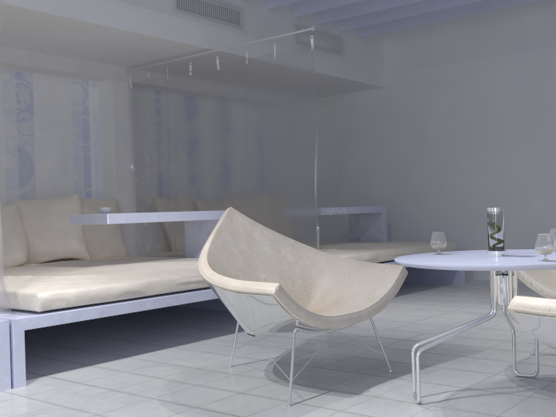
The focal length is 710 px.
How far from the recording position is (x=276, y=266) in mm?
3317

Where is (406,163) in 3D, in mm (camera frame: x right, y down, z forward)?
(1330, -468, 7283)

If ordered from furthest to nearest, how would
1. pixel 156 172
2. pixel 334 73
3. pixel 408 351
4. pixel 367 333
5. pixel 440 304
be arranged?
pixel 334 73 > pixel 156 172 > pixel 440 304 > pixel 367 333 > pixel 408 351

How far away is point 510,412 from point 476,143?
467cm

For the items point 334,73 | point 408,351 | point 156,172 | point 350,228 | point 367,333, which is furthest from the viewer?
point 350,228

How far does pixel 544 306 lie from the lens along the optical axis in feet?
6.09

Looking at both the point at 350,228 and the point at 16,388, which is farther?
the point at 350,228

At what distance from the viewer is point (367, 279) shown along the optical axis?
3229 mm

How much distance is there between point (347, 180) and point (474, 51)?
6.34 feet

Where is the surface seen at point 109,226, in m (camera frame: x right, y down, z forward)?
(-1.35, 0.14, 5.80)

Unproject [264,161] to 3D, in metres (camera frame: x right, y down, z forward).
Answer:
(-0.10, -0.34, 5.13)

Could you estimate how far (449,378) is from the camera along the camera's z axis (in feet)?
9.74

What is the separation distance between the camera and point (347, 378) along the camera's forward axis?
3.05 metres

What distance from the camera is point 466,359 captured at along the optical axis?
3305 mm

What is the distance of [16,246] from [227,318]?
1.56 meters

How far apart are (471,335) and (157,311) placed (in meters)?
2.53

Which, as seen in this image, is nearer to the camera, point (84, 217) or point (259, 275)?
point (259, 275)

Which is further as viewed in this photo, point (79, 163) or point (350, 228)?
point (350, 228)

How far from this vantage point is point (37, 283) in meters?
3.63

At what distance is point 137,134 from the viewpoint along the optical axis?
6.04 m

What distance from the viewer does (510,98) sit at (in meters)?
6.54

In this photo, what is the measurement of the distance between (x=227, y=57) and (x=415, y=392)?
12.6ft

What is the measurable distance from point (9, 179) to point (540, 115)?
457 cm
